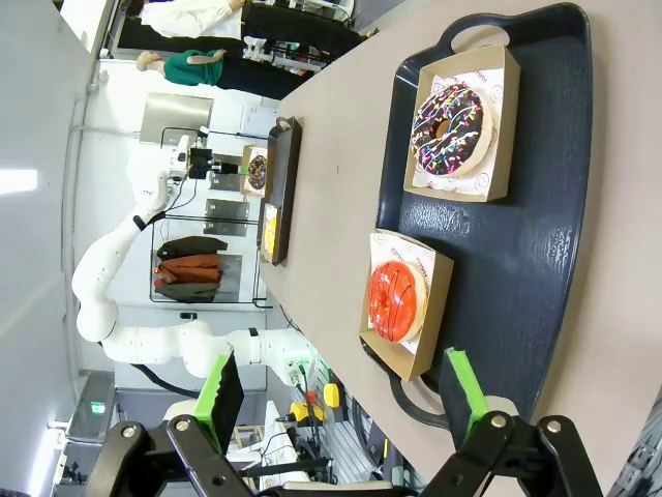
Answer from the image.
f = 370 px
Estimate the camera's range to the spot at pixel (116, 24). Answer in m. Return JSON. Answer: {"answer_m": 3.36}
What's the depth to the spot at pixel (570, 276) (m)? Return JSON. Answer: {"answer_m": 0.23}
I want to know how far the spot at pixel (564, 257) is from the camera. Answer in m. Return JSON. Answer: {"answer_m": 0.25}
